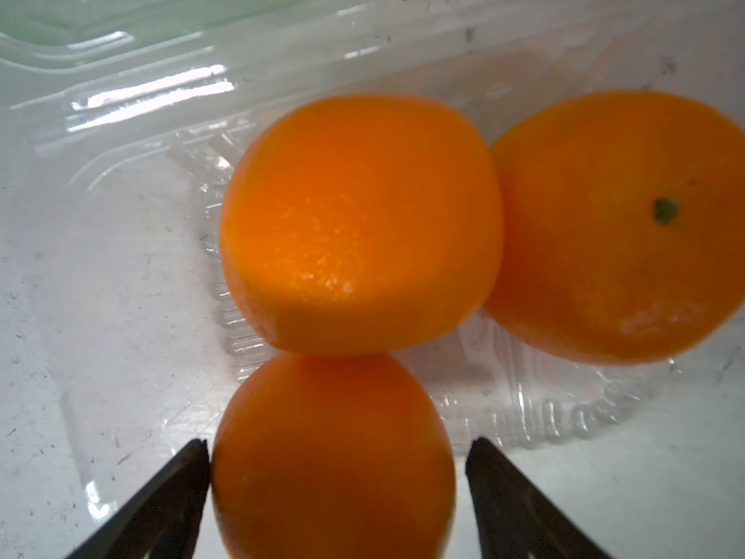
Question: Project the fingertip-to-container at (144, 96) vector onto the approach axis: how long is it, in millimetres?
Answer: 89 mm in the pointing direction.

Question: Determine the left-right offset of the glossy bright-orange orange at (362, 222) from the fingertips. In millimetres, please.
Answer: Just about 4 mm right.

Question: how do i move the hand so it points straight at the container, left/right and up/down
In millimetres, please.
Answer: Slide 85 mm left and 92 mm up.

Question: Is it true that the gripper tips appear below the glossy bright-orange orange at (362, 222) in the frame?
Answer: Yes.

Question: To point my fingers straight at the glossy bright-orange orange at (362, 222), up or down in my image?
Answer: Looks like up.

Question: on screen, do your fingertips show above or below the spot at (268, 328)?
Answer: The fingertips appear below the spot at (268, 328) in the 2D image.

